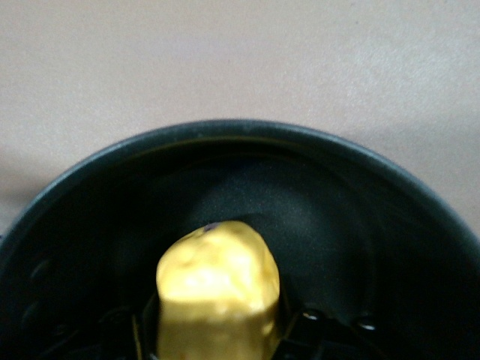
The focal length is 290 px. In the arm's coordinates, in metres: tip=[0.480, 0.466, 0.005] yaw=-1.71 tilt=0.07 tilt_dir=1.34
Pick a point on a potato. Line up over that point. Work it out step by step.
Potato: at (217, 289)
Where the gripper would land: (222, 286)
Gap right in the image: about 0.004 m
Gap up in the image: about 0.021 m
Image right, in the arm's axes = (cos(yaw), sin(yaw)) = (cos(-1.71), sin(-1.71)) = (-0.139, -0.990)
Image up, in the arm's axes = (-sin(yaw), cos(yaw)) = (0.990, -0.139)
Move = gap right * image right + gap up * image up = 0.004 * (-0.139, -0.990) + 0.021 * (0.990, -0.139) = (0.020, -0.007) m
Target = tip + move = (0.480, 0.466) + (0.020, -0.007) = (0.500, 0.459) m
Distance to move = sqrt(0.020^2 + (-0.007)^2) = 0.021 m
Lined up before the move (within 0.02 m)? 0.021 >= 0.02, so no
